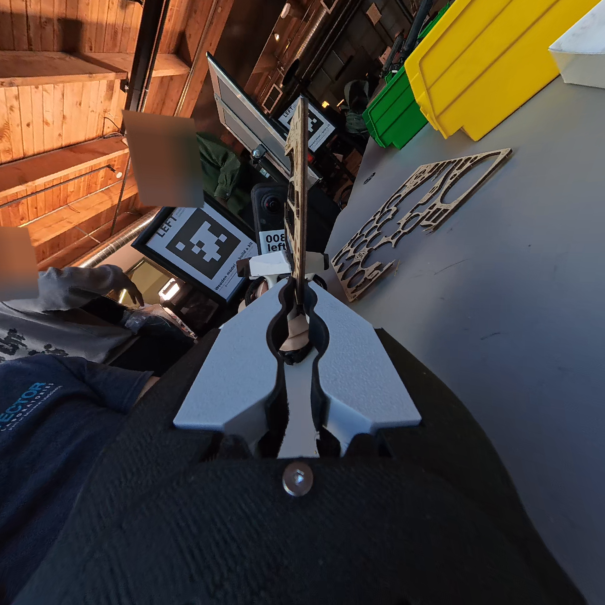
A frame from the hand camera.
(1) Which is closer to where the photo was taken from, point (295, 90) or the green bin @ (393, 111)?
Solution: the green bin @ (393, 111)
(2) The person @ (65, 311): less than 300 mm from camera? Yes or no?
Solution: no
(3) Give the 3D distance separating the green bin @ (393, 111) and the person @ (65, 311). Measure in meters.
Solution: about 0.847 m
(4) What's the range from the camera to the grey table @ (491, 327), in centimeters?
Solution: about 13.3 cm
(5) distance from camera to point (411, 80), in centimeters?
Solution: about 39.1 cm
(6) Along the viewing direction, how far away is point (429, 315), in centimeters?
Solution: about 17.2 cm
